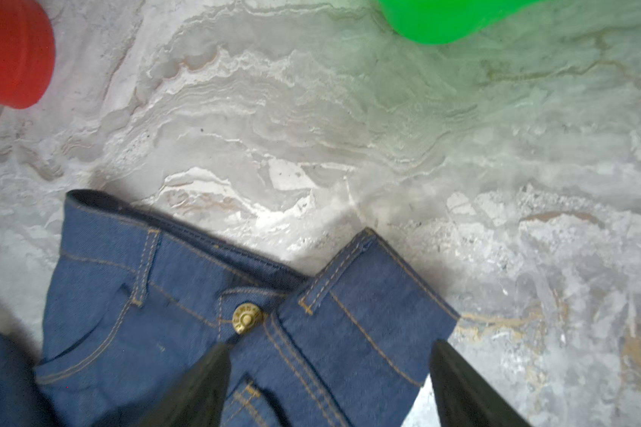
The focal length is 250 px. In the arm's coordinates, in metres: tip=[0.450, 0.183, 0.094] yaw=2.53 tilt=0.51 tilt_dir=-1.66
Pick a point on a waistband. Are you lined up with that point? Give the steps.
Waistband: pixel (355, 286)
Going straight down, the gripper lands at: (346, 305)
Gap right in the picture ~ 0.004 m
Gap up in the picture ~ 0.009 m
Picture right, in the arm's axes = (cos(yaw), sin(yaw)) = (cos(2.53), sin(2.53)) = (-0.819, 0.574)
Picture up, in the arm's axes = (-sin(yaw), cos(yaw)) = (-0.574, -0.819)
Move = gap right * picture right + gap up * picture up = 0.004 * (-0.819, 0.574) + 0.009 * (-0.574, -0.819) = (-0.008, -0.005) m
New position = tip + move = (0.450, 0.183) + (-0.008, -0.005) = (0.442, 0.178) m
Distance to move = sqrt((-0.008)**2 + (-0.005)**2) = 0.009 m
Lined up (within 0.02 m)? 0.009 < 0.02, so yes
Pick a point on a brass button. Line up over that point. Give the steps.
Brass button: pixel (247, 317)
Going straight down, the gripper lands at: (346, 305)
Gap right in the picture ~ -0.071 m
Gap up in the picture ~ -0.021 m
Picture right, in the arm's axes = (cos(yaw), sin(yaw)) = (cos(2.53), sin(2.53)) = (-0.819, 0.574)
Picture up, in the arm's axes = (-sin(yaw), cos(yaw)) = (-0.574, -0.819)
Move = gap right * picture right + gap up * picture up = -0.071 * (-0.819, 0.574) + (-0.021) * (-0.574, -0.819) = (0.070, -0.024) m
New position = tip + move = (0.450, 0.183) + (0.070, -0.024) = (0.520, 0.159) m
Distance to move = sqrt(0.070**2 + (-0.024)**2) = 0.074 m
Lined up before the move (within 0.02 m)? 0.074 >= 0.02, so no
